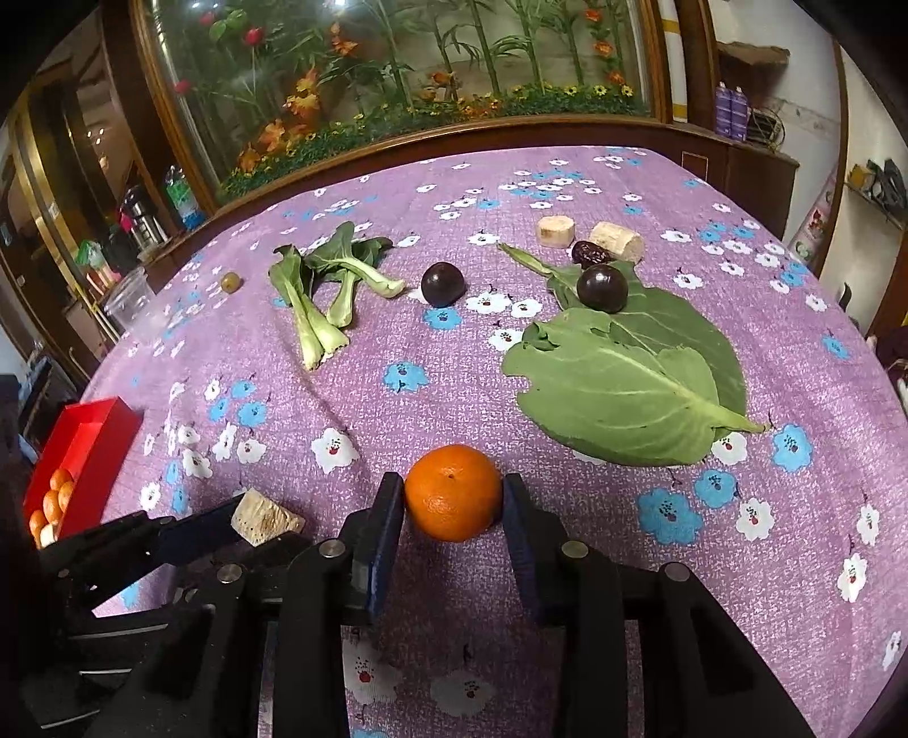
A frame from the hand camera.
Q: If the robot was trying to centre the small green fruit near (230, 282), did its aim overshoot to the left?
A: no
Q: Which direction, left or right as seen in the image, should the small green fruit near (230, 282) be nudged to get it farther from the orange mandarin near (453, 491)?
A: left
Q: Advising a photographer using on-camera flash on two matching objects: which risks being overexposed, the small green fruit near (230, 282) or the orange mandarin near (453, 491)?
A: the orange mandarin
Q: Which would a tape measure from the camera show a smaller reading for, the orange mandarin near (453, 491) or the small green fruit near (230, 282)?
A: the orange mandarin
